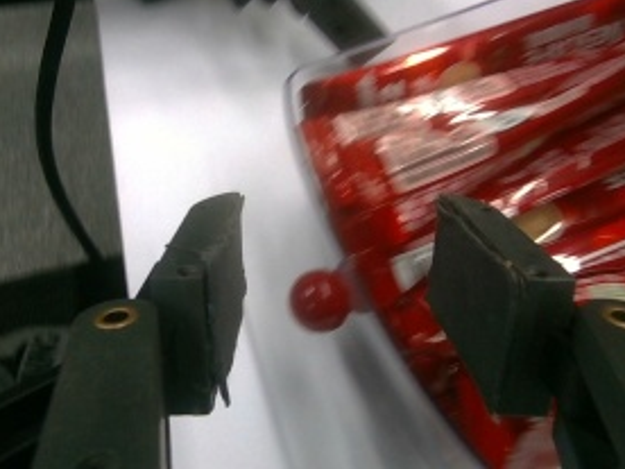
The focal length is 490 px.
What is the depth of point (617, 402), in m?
0.054
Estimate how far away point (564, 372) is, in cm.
6.8
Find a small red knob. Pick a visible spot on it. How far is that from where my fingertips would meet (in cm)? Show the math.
Where the fingertips would meet: at (332, 225), depth ≈ 11.2 cm
Small red knob: at (320, 300), depth ≈ 13.0 cm
Forward = object depth - fingertip depth = 13.0 - 11.2 = 1.8 cm
Right of the fingertips ≈ -0.2 cm
Down from the fingertips ≈ 2.1 cm
Total distance = √(forward² + right² + down²) = √(1.8² + (-0.2)² + 2.1²) = 2.8 cm
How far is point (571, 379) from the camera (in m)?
0.066
